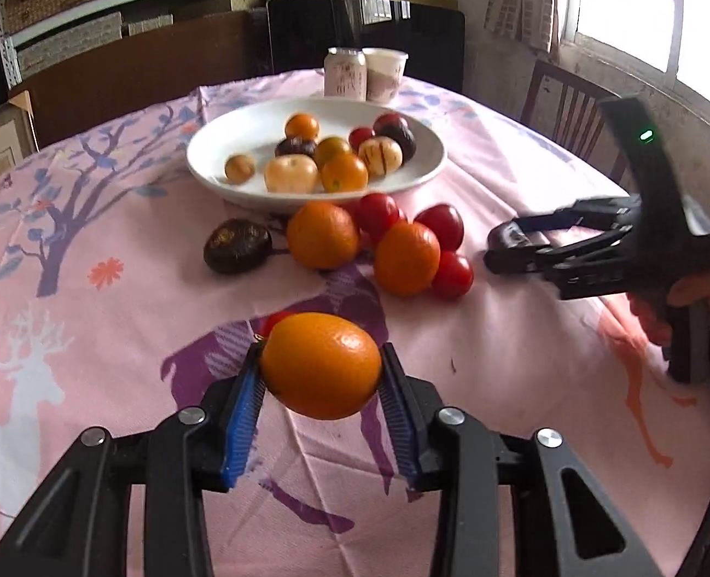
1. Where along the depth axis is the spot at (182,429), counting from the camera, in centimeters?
6.7
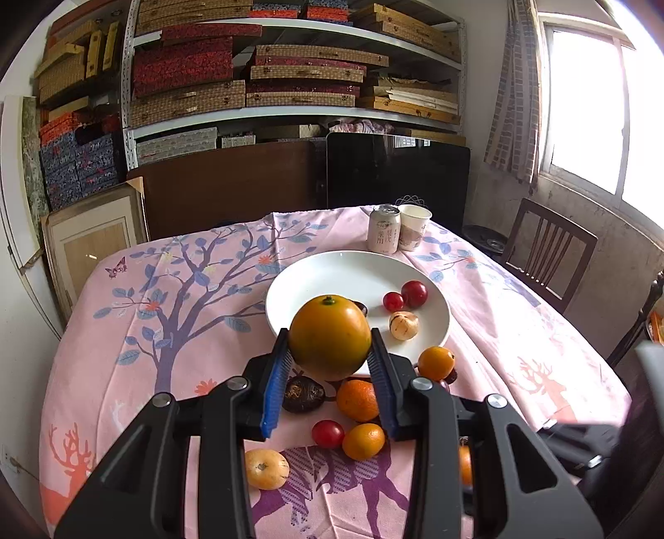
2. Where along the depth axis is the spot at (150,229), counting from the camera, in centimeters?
94.6
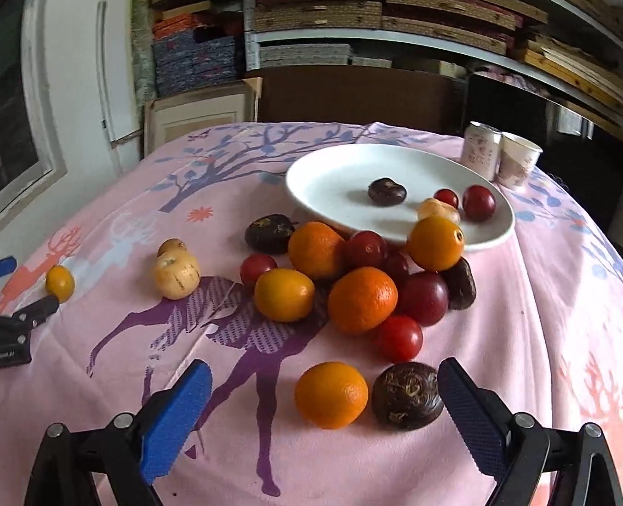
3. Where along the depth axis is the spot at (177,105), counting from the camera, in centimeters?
114.7
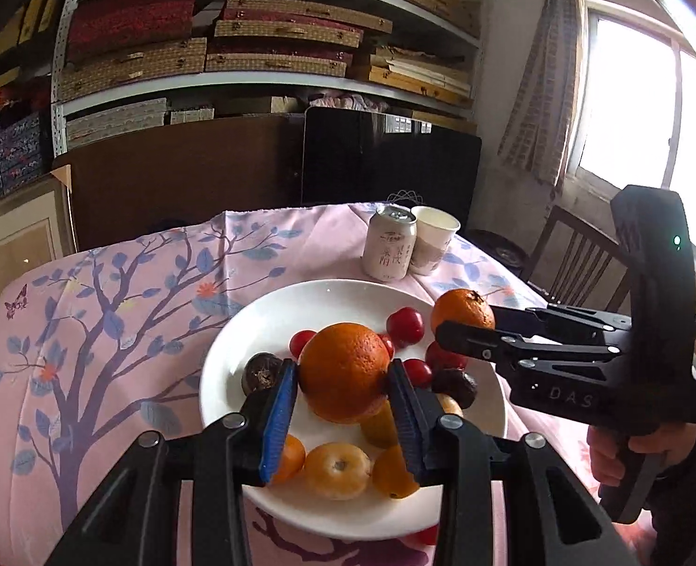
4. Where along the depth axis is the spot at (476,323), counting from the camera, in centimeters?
16.3
